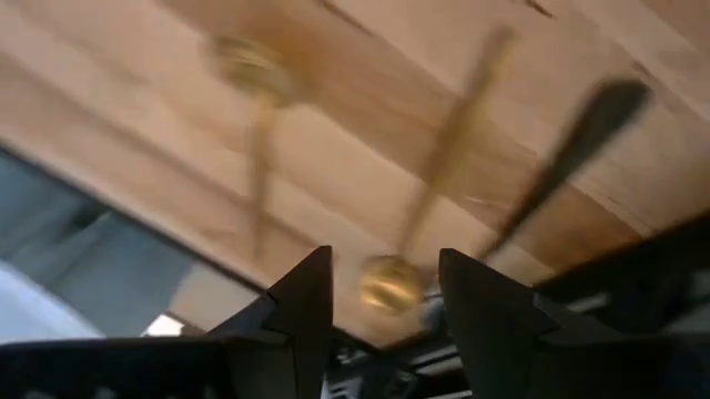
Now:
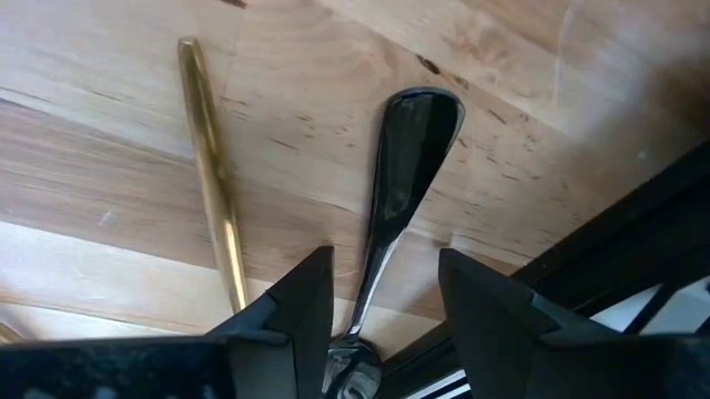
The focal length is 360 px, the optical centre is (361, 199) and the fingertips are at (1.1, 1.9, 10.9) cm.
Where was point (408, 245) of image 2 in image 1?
[566, 195]
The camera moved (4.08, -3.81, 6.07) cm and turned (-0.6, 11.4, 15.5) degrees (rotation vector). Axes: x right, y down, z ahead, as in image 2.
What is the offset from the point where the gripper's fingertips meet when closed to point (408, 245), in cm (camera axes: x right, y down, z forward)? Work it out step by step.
In image 1: (566, 195)
Lens distortion: small
With the camera's turn undone = (566, 195) rotated by (0.6, -11.4, -15.5) degrees = (473, 151)
Parallax in y = 151 - 245 = -94 px
Pixels from centre = 151 - 199 = -48 px
Depth = (focal length · move down - pixels from centre · move ahead) / parallax = (360 · (-3.81) - (-48) · 6.07) / (-94) = (-1371.6 - (-291.36)) / (-94) = -1080.24 / (-94) = 11.5 cm
Right of the camera = (x - centre x) · depth / focal length = (408 - 361) · 11.5 / 360 = 1.5 cm
Down from the camera = (y - centre y) · depth / focal length = (245 - 199) · 11.5 / 360 = 1.5 cm
Offset = (right, down, depth) - fingertips = (1.5, 1.5, 11.5) - (1.1, 1.9, 10.9) = (0.4, -0.4, 0.6) cm
If I closed now, would that point be between the fingertips? maybe
